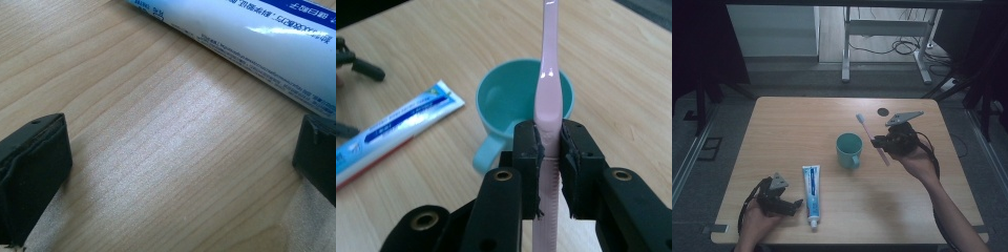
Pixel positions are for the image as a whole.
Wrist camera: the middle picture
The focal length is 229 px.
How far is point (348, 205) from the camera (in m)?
0.255
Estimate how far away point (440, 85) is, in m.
0.328
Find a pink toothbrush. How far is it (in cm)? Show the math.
Pixel: (547, 94)
Opposite edges: (534, 125), (561, 126)
Size in the image = sqrt((561 - 534)^2 + (126 - 125)^2) = 27 px
Physical size: about 1.0 cm
Depth = focal length * physical size / size in the image = 229 * 1.0 / 27 = 8.5 cm
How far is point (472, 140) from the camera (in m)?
0.292
